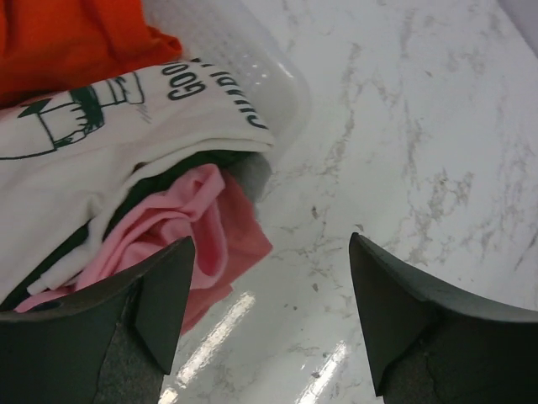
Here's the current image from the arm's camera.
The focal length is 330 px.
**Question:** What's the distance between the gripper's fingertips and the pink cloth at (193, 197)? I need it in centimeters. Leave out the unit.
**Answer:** 7.7

